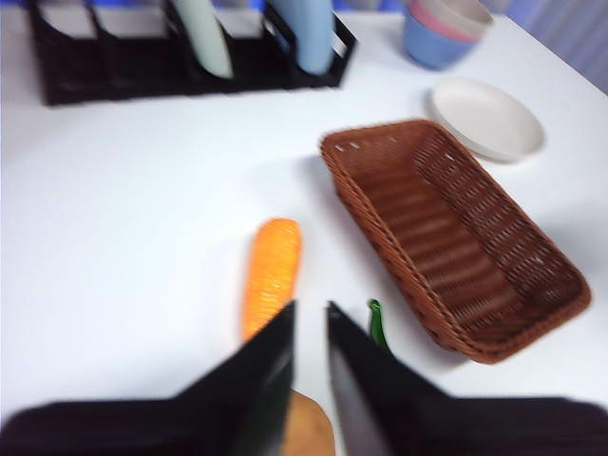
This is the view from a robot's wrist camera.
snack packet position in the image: Not in view
distance from camera to the corn (cm): 37.2
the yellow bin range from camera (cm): Not visible
larger camera distance point (520, 193) or the white plate: white plate
point (120, 148) to point (517, 140) dist (cm): 58.4
